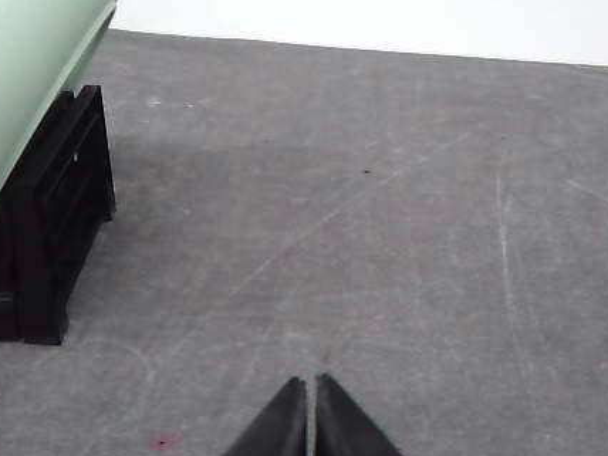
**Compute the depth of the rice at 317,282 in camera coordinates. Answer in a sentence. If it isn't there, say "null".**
null

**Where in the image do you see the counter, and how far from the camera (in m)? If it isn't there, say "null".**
482,260, 0.37 metres

